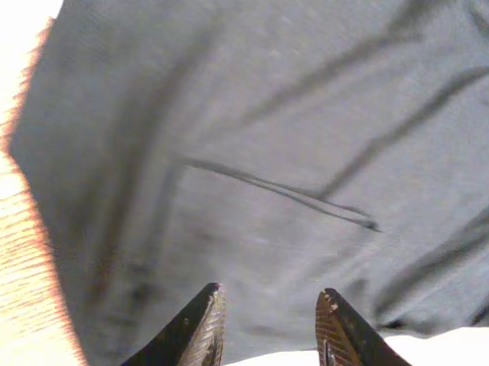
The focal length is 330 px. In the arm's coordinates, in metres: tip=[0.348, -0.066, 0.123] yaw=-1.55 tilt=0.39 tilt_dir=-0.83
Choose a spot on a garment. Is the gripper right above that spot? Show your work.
Garment: at (282, 148)
Where the gripper would land: (212, 194)
Gap right in the picture ~ 0.049 m
Gap up in the picture ~ 0.030 m
Picture right, in the arm's axes = (cos(yaw), sin(yaw)) = (cos(-1.55), sin(-1.55)) = (0.021, -1.000)
Picture up, in the arm's axes = (-sin(yaw), cos(yaw)) = (1.000, 0.021)
Move = gap right * picture right + gap up * picture up = 0.049 * (0.021, -1.000) + 0.030 * (1.000, 0.021) = (0.031, -0.048) m
Target = tip + move = (0.348, -0.066) + (0.031, -0.048) = (0.379, -0.114) m
Distance to move = sqrt(0.031**2 + (-0.048)**2) = 0.057 m
Lined up (within 0.02 m)? 0.057 >= 0.02, so no
